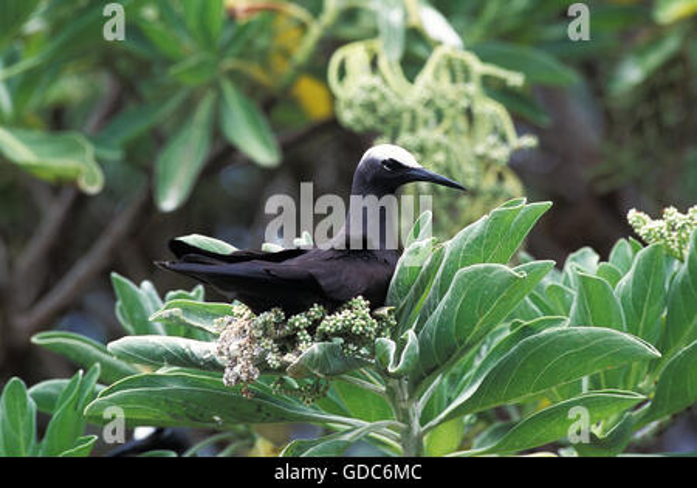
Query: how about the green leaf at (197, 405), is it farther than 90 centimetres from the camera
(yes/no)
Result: Yes
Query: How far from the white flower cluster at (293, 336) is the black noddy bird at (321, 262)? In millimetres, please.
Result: 67 millimetres
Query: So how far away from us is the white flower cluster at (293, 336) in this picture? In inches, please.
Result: 50.7 inches
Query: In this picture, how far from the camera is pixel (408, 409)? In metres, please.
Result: 1.389 metres
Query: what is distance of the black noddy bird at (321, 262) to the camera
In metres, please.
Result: 1.280 metres
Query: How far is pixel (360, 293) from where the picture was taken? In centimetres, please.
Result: 128.5 centimetres
